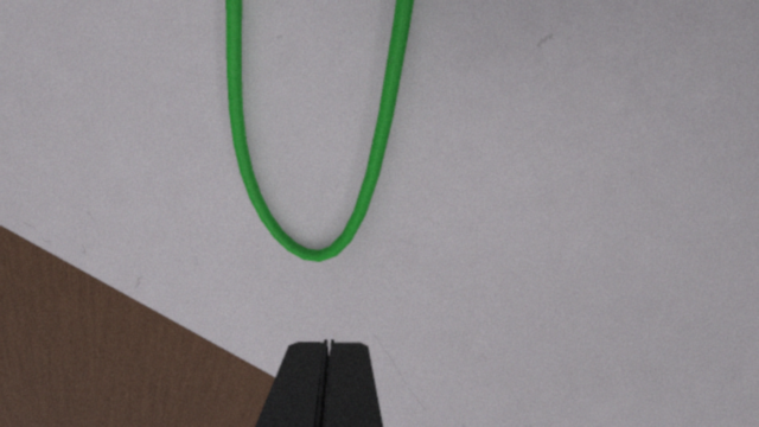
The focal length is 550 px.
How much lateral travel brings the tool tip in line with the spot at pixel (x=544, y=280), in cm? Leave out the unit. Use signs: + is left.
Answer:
-6.4
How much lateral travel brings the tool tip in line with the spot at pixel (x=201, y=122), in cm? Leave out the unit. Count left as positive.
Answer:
5.6
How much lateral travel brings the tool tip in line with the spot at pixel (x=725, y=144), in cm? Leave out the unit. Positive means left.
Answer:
-9.7
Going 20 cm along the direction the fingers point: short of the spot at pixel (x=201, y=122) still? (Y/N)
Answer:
N.
